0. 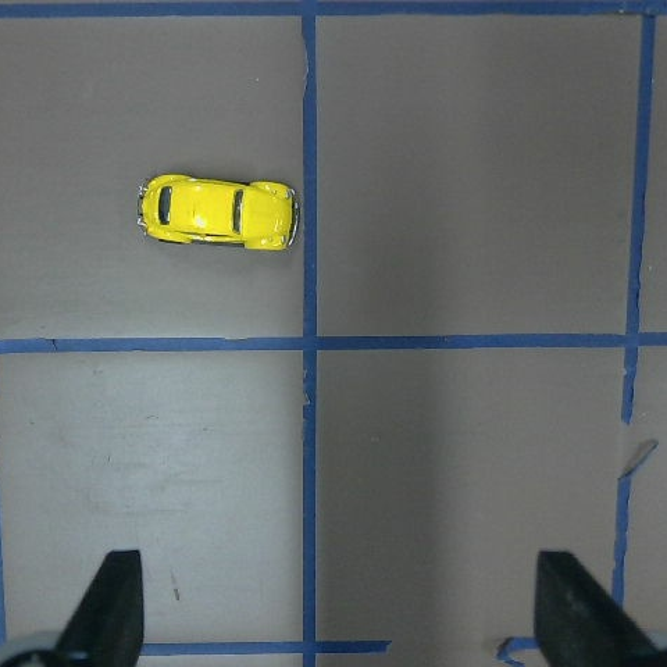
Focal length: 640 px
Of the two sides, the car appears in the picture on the left.
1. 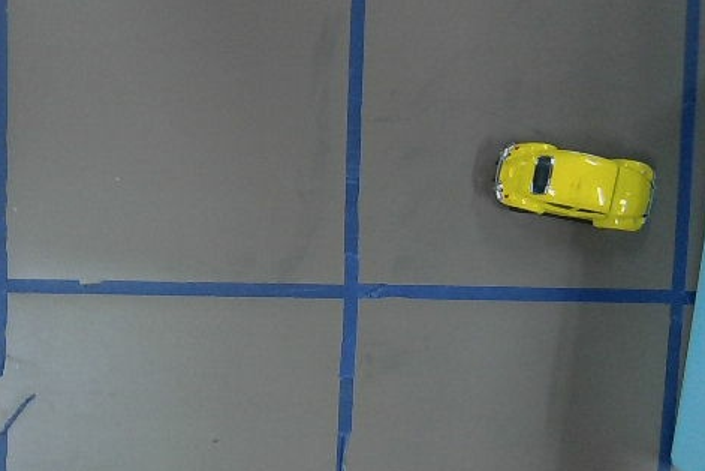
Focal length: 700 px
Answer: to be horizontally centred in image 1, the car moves left.
